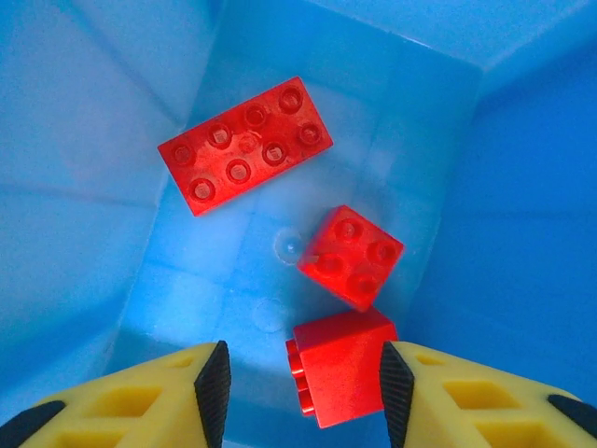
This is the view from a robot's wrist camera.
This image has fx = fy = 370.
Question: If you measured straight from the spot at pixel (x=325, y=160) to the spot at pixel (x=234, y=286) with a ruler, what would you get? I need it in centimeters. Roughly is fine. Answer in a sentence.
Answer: Going straight from the spot at pixel (x=325, y=160) to the spot at pixel (x=234, y=286) covers 7 centimeters.

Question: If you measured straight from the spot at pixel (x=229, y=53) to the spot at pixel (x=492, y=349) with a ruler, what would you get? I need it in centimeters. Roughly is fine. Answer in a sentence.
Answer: Going straight from the spot at pixel (x=229, y=53) to the spot at pixel (x=492, y=349) covers 16 centimeters.

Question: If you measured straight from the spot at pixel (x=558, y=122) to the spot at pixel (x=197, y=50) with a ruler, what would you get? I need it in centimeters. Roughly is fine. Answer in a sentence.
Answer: Going straight from the spot at pixel (x=558, y=122) to the spot at pixel (x=197, y=50) covers 13 centimeters.

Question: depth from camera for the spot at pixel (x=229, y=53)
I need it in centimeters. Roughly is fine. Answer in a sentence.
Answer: Looking through the camera, the spot at pixel (x=229, y=53) is about 16 centimeters away.

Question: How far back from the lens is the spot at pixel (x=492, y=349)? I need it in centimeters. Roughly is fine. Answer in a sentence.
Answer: The spot at pixel (x=492, y=349) has a depth from the camera of 11 centimeters.

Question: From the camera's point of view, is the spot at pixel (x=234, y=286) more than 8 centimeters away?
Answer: yep

